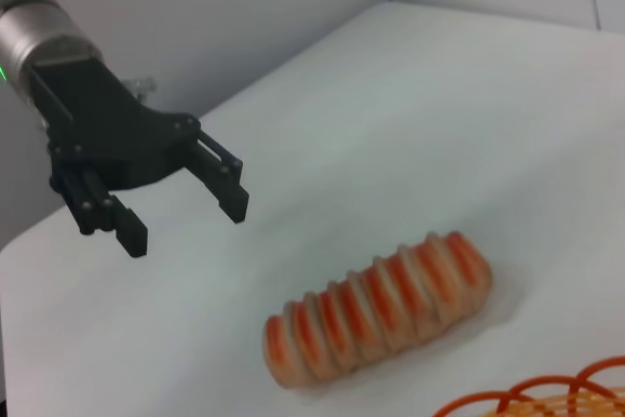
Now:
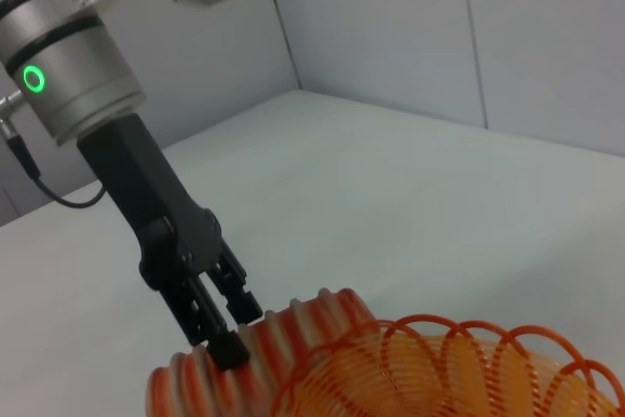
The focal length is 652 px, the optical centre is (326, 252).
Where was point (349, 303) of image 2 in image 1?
[458, 246]
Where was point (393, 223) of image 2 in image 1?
[499, 147]
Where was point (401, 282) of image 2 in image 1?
[510, 213]
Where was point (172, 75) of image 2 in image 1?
[257, 0]
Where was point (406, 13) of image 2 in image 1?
out of view
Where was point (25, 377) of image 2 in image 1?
[150, 319]
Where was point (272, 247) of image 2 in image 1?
[372, 181]
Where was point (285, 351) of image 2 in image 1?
[393, 295]
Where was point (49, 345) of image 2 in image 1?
[168, 287]
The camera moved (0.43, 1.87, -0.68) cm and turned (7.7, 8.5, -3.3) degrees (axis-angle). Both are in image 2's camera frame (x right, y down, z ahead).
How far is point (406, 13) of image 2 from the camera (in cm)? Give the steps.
Match in image 1: out of view, so can't triangulate
Depth ≈ 66.7 cm
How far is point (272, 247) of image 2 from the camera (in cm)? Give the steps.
Match in image 1: (372, 181)
Lens distortion: small
With the camera's turn undone = (372, 181) rotated by (-7.7, -8.5, 3.3) degrees = (276, 269)
Parallax in y = 269 - 247 = 22 px
Pixels from centre = 269 - 252 = 17 px
Depth = (focal length × move down - pixels from centre × move ahead) / parallax = (652 × 1.87 - 17 × (-0.68)) / 22 = (1219.24 - (-11.56)) / 22 = 1230.8 / 22 = 55.9 cm
